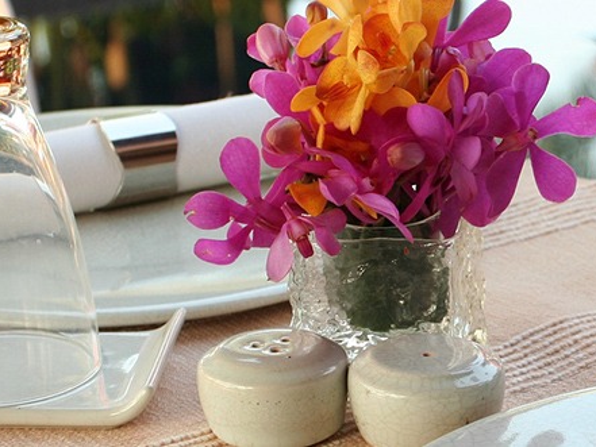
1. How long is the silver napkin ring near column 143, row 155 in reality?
Roughly 3.7cm
